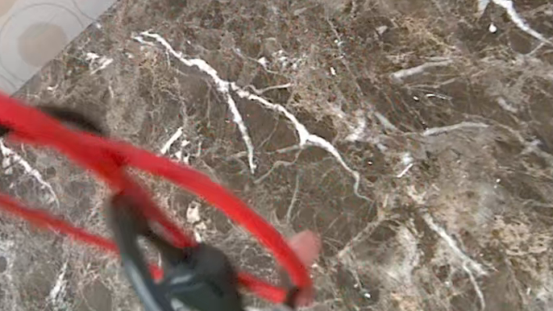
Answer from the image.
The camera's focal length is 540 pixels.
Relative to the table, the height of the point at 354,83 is 0.0 cm.
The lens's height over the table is 32.9 cm.
